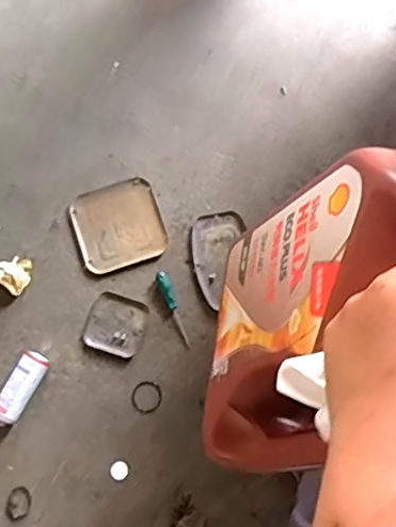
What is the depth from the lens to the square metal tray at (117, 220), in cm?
149.6
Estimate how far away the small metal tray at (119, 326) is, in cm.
144.0
